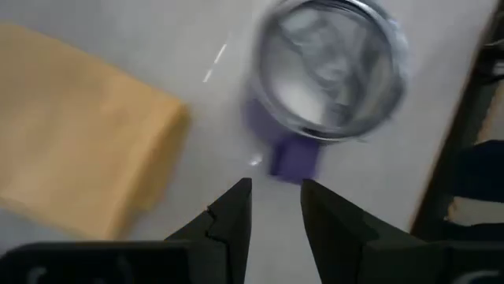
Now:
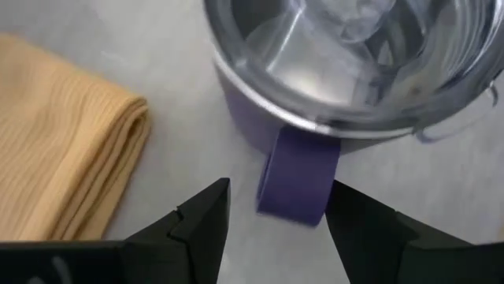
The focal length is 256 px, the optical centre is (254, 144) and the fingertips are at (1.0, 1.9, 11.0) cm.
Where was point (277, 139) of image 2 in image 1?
[282, 136]
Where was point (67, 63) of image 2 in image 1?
[132, 78]
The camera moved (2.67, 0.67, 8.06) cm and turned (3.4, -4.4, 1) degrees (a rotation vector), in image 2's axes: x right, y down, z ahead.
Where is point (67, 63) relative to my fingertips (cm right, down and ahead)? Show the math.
In image 1: (132, 78)
Lens distortion: small
Corrected for the turn = (132, 78) rotated by (-3.4, 4.4, -1) degrees = (156, 98)
Parallax in x = 156 - 67 = 89 px
Pixels from centre = 156 - 254 = -98 px
Depth = (focal length * move right - pixels from centre * move ahead) / parallax = (256 * 2.67 - (-98) * 8.06) / 89 = (683.52 - (-789.88)) / 89 = 1473.4 / 89 = 16.6 cm
Right of the camera ≈ -12.3 cm
Down from the camera ≈ -5.3 cm
Offset = (right, down, depth) - fingertips = (-12.3, -5.3, 16.6) - (1.0, 1.9, 11.0) = (-13.3, -7.2, 5.6) cm
Would closing now pinch that exact spot? no
